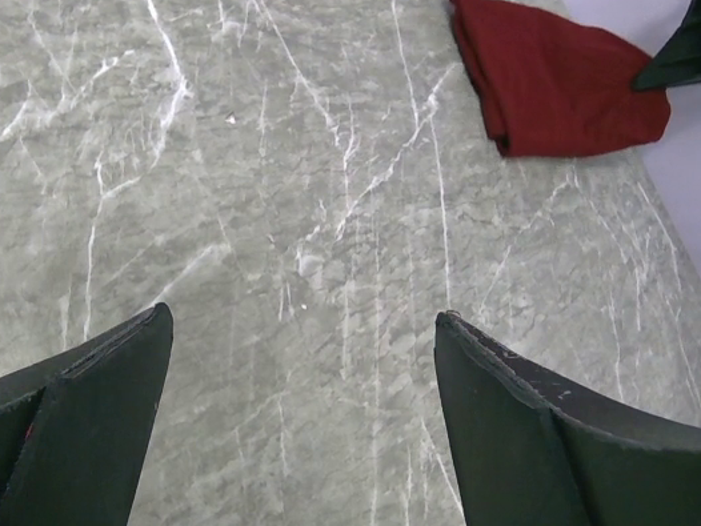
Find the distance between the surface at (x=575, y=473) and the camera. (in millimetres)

Depth: 68 mm.

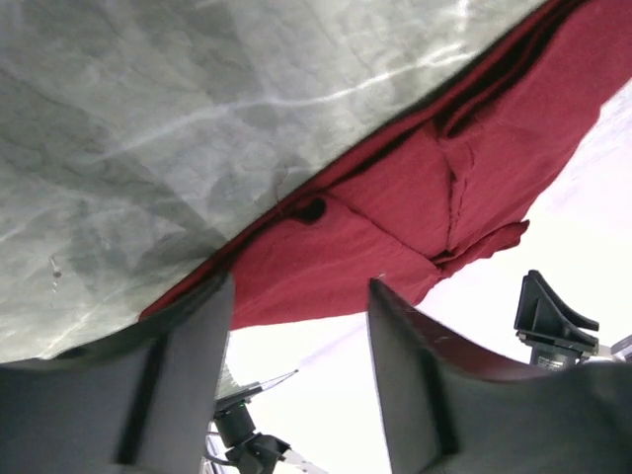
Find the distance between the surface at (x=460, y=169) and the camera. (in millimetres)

Depth: 194 mm.

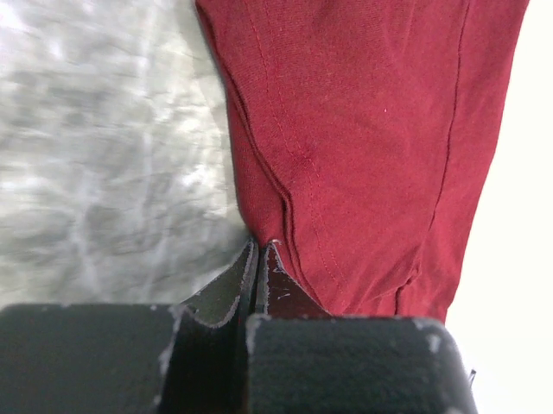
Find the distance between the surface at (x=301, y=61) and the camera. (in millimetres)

Depth: 133 mm.

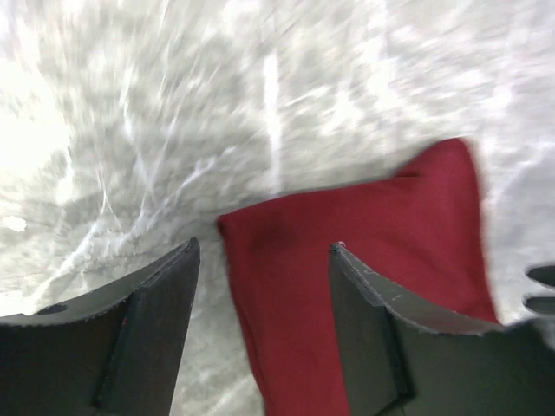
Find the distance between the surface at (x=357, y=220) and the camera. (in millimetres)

Depth: 251 mm.

